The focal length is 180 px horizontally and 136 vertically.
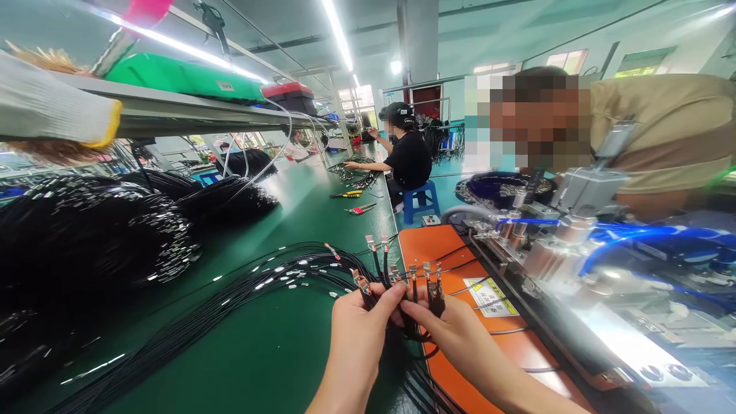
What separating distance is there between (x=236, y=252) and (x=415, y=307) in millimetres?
608

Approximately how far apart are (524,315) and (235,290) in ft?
1.803

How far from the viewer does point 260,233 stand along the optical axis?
2.241 feet

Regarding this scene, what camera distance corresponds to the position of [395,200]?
82.45 inches

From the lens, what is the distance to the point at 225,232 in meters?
0.718

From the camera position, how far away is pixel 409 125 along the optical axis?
1304mm

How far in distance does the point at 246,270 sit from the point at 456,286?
512mm

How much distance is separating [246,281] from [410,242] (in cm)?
41.7

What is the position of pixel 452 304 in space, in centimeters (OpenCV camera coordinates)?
(8.2, 12.7, 18.3)

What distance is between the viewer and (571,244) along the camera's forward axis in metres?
0.213

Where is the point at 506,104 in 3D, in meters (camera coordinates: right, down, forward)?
(0.359, -0.367, 0.483)

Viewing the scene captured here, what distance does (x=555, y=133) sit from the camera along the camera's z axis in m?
0.428

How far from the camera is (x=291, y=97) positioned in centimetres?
87.6

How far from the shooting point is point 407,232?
517mm

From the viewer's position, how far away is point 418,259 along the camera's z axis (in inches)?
16.60

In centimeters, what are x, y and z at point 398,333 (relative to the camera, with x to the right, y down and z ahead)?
(3.3, 19.7, 21.7)

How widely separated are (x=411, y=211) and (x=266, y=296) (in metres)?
1.559
